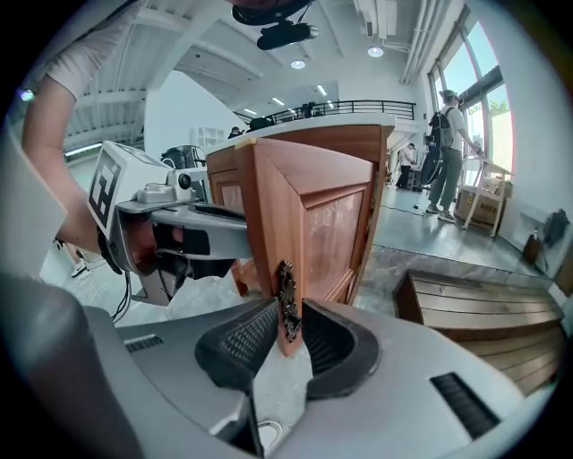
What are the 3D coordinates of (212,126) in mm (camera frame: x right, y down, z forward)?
(-2450, -3268, 3330)

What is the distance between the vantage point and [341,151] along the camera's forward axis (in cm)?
26.1

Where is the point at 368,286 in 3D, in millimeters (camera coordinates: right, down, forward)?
(534, 386, 798)

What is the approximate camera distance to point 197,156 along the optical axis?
223.7 centimetres

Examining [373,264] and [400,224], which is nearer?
[373,264]

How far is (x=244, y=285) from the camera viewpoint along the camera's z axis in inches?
31.82

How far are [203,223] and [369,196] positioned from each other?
30.0 cm

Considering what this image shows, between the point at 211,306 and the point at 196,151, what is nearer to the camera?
the point at 211,306

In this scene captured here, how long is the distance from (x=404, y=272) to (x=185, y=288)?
1545 mm

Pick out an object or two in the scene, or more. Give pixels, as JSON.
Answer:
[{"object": "cabinet door", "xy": [336, 225]}, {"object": "ornate metal handle", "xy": [286, 300]}]

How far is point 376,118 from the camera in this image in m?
0.200

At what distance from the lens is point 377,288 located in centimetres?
77.1

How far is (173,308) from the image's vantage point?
2.235 ft

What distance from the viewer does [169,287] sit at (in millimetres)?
115

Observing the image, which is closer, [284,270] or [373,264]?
[284,270]

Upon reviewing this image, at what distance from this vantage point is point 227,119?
370.7 cm

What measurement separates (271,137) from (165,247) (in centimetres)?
35.3

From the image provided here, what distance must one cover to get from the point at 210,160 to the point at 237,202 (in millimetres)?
216
